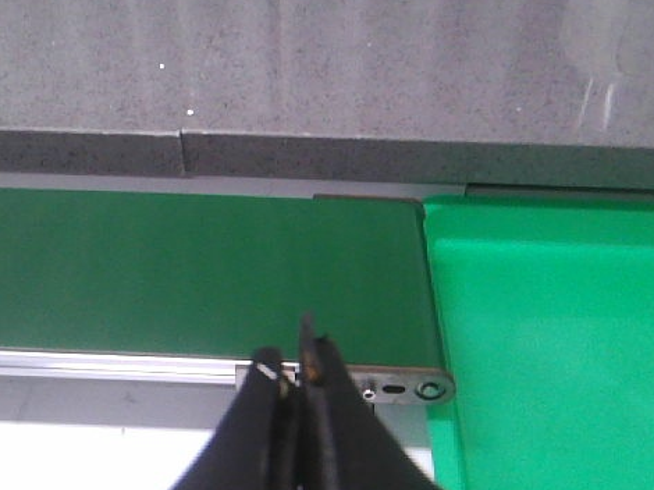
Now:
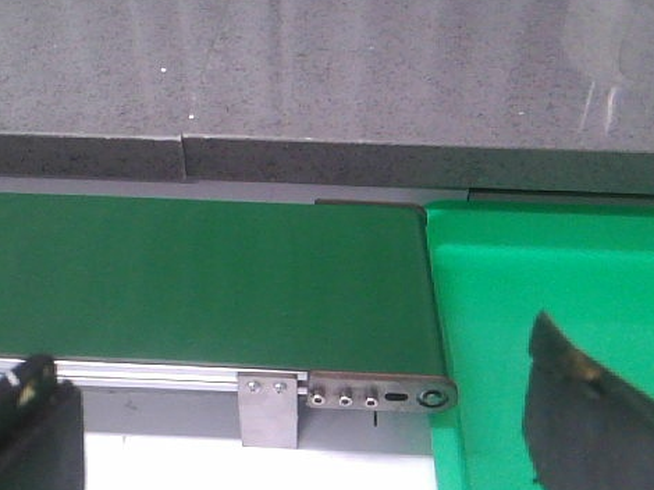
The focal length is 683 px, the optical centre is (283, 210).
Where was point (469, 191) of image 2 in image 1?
[467, 186]
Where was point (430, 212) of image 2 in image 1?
[428, 207]
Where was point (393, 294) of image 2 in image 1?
[391, 287]
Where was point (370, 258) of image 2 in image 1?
[368, 252]
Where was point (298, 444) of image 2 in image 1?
hidden
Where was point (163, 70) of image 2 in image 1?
[162, 66]
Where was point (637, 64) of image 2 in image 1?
[635, 60]
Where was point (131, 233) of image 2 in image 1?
[129, 227]
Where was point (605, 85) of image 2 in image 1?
[603, 81]
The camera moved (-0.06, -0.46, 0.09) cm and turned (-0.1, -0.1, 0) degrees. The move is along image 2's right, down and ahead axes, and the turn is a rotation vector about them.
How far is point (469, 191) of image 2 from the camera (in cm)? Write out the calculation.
Match in image 1: (467, 186)
Lens distortion: small
Corrected for the turn = (467, 186) rotated by (0.1, 0.1, 0) degrees = (468, 185)
Parallax in y = 185 - 191 = -6 px, too small to triangulate
Depth by eye ≈ 55.1 cm
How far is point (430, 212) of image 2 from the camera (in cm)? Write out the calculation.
Match in image 1: (428, 207)
Lens distortion: small
Corrected for the turn = (428, 207) rotated by (0.1, 0.1, 0) degrees = (429, 206)
Parallax in y = 206 - 212 = -6 px, too small to triangulate
Depth by eye ≈ 55.0 cm
